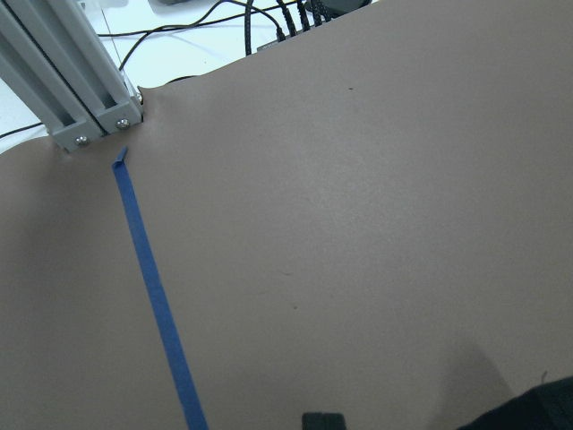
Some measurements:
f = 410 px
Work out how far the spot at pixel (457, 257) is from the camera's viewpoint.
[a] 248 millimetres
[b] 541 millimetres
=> a
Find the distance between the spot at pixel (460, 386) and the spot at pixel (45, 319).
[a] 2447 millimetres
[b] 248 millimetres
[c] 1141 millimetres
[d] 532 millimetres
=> b
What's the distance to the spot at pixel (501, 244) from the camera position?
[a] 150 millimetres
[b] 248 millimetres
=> b
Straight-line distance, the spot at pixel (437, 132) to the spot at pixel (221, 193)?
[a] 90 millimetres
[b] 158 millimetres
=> b
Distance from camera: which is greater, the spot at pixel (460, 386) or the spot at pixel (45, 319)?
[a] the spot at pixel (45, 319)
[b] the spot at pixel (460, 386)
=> a
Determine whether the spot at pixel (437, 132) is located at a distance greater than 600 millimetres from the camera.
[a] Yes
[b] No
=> b
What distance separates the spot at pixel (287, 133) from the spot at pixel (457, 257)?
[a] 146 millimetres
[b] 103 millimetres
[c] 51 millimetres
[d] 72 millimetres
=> a
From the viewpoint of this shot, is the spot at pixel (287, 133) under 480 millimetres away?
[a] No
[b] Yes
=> b
